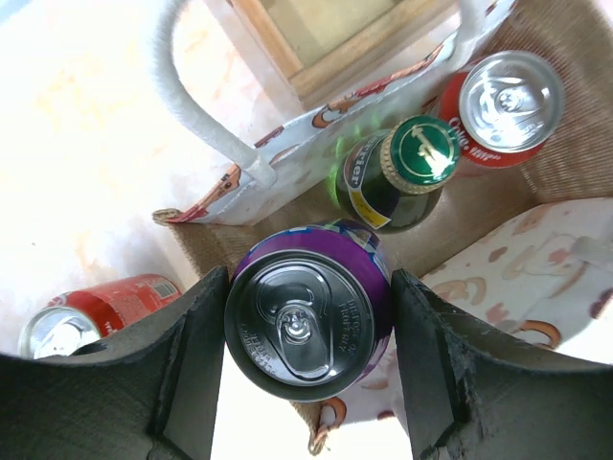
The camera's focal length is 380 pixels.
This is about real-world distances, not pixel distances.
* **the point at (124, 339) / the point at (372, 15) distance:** 13 in
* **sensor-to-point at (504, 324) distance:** 8 in
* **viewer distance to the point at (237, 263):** 8 in
